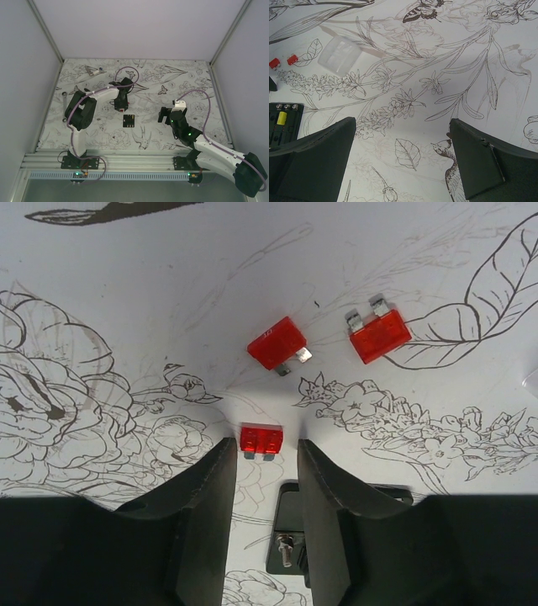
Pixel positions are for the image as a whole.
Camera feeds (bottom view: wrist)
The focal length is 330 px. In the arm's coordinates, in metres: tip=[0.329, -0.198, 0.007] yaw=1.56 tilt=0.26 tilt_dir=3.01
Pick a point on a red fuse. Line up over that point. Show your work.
Red fuse: pixel (261, 440)
Spot straight below the gripper: (255, 444)
Error right in the image ≈ 0.003 m
Error up in the image ≈ 0.003 m
Image right, in the arm's axes = (cos(yaw), sin(yaw)) = (cos(1.56), sin(1.56)) = (0.011, 1.000)
Image up, in the arm's axes = (-sin(yaw), cos(yaw)) = (-1.000, 0.011)
Move = error right · image right + error up · image up = 0.003 · (0.011, 1.000) + 0.003 · (-1.000, 0.011) = (-0.003, 0.003) m
New position = tip + move = (0.329, -0.198) + (-0.003, 0.003) = (0.326, -0.195) m
Length of the move = √((-0.003)² + 0.003²) = 0.004 m
Lined up before the move (within 0.02 m)? 0.004 < 0.02, so yes
